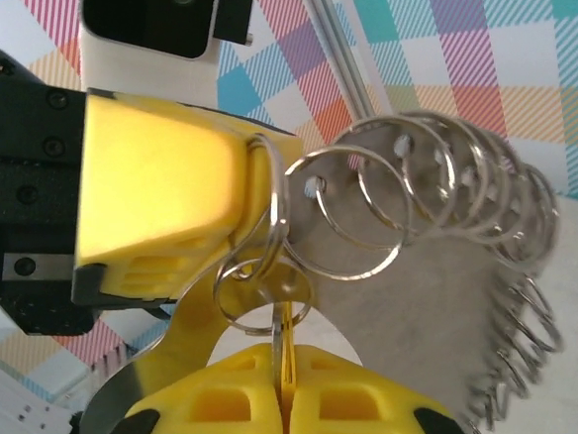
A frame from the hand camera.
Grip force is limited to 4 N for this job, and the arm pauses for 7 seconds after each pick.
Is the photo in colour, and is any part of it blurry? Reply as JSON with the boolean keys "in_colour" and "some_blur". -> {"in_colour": true, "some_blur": true}
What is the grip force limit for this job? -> The grip force limit is 4 N.
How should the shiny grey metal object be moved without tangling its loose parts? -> Slowly, keeping it steady
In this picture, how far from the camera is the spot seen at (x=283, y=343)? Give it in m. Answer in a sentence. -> Its depth is about 0.080 m.
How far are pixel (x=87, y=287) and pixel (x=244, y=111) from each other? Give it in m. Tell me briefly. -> roughly 0.736 m
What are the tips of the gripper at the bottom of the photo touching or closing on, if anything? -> The tips are closing on a thin metal piece by one of the shiny rings.
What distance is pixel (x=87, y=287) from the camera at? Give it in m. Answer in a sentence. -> It's about 0.088 m away.
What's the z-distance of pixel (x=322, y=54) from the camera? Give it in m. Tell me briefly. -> Close to 0.827 m.
